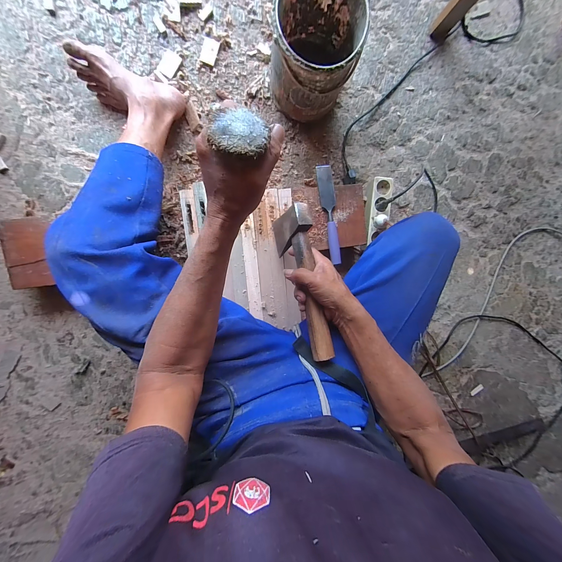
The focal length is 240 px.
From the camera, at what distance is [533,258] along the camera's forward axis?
75.7cm

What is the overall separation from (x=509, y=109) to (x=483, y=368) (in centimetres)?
77.3

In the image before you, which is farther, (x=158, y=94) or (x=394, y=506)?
(x=158, y=94)

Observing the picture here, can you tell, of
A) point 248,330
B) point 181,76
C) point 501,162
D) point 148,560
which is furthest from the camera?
point 501,162

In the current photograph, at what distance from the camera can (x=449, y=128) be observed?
66.8 cm

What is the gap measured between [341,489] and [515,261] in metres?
0.90

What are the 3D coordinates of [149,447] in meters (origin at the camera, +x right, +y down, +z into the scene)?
(-0.119, 0.151, 0.216)

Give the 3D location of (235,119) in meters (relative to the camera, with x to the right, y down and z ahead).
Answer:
(-0.042, -0.149, 0.221)

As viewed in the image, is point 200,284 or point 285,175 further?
point 285,175

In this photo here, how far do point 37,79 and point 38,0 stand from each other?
15.9 centimetres

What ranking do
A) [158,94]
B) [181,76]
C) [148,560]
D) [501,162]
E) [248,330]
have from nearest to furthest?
[148,560] < [248,330] < [158,94] < [181,76] < [501,162]

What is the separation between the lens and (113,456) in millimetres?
218

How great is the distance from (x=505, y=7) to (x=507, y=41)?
0.08m

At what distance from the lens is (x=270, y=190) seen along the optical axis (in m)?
0.51

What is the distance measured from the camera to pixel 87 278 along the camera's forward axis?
0.35 m

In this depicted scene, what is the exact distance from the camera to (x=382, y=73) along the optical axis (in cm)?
63.2

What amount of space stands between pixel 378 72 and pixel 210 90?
1.453ft

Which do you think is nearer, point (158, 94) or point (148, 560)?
point (148, 560)

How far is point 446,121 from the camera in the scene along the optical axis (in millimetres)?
665

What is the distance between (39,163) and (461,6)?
105.6 cm

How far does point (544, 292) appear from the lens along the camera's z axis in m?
0.77

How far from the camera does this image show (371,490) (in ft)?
0.72

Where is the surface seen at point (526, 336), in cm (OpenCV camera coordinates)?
(80.1, 18.0, 77.9)
